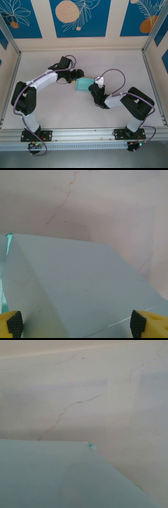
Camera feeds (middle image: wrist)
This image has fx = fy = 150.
Prompt: I need the offset from my fingertips to the box at 78,278 along my own left/right, up/down and forward/back axes. Answer in cm. Round it. Leave out the unit. Use signs: + is left and up and forward.
Response: +0, +0, +4

